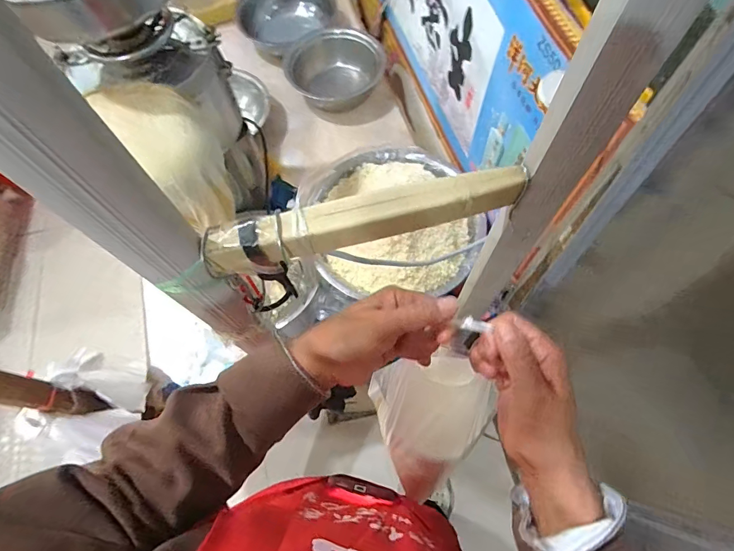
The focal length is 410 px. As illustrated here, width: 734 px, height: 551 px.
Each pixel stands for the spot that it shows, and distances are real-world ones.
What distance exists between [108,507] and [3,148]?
23.2 cm

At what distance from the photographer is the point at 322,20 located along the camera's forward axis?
4.479 ft

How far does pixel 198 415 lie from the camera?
306mm

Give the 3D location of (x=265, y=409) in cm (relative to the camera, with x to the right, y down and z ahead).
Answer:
(-7.8, 10.2, 31.1)

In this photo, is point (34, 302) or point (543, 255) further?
point (34, 302)

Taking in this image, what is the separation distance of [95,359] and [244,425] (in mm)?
578

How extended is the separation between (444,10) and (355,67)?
421 mm

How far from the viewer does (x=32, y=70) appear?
0.168 meters

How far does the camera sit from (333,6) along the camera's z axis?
1.328 m

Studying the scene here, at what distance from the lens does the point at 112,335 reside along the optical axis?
1.765 m

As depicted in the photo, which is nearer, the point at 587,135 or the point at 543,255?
the point at 587,135

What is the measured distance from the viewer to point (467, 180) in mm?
322

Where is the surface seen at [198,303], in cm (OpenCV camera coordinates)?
(-15.4, 2.6, 37.3)

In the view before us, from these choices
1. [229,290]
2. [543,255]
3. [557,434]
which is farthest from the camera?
[543,255]

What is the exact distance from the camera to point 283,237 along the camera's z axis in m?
0.310

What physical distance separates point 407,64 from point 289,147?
432 millimetres

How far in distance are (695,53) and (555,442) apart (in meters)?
0.340

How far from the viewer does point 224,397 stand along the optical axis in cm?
30.8

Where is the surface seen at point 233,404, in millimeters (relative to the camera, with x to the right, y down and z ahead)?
(-101, 97, 307)

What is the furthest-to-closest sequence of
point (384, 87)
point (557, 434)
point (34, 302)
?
1. point (34, 302)
2. point (384, 87)
3. point (557, 434)

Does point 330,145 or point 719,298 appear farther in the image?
point 330,145

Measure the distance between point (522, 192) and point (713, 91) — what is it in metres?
0.170

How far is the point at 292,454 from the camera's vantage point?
51.71 inches
